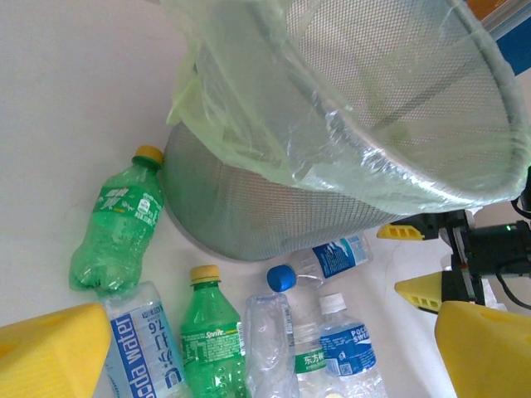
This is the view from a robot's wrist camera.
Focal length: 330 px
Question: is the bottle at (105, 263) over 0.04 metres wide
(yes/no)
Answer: Yes.

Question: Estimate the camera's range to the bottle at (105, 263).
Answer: That's 0.284 metres.

